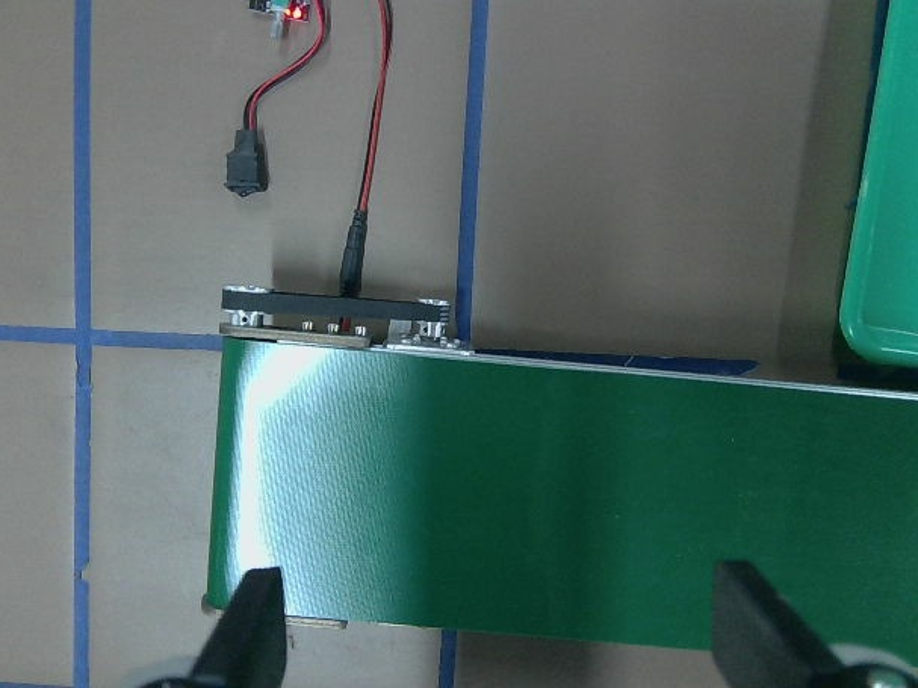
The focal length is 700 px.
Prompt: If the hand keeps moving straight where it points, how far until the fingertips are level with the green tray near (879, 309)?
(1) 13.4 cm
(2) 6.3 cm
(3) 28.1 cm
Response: (3)

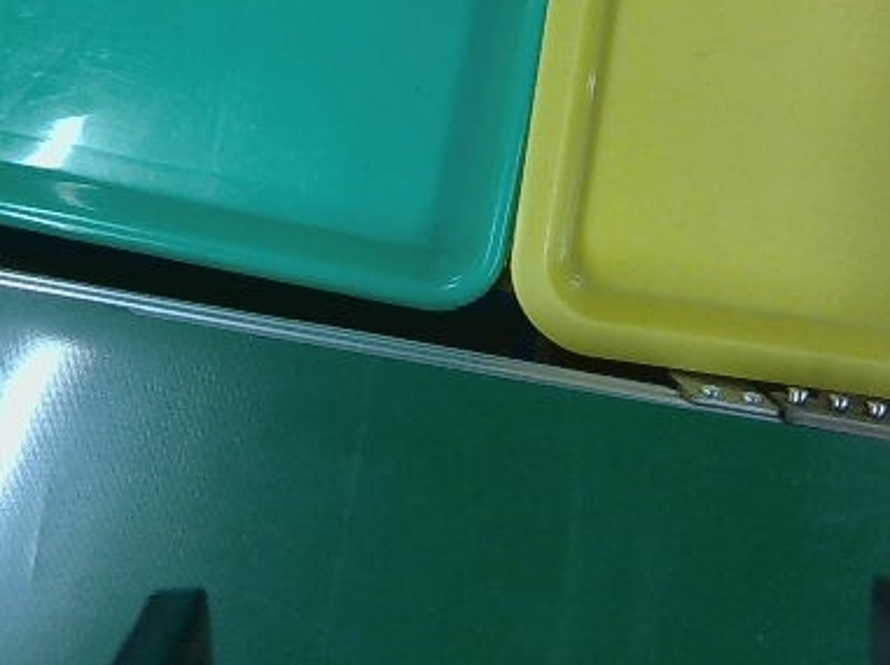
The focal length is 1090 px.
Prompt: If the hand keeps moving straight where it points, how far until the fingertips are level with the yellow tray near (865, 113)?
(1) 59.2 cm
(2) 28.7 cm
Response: (2)

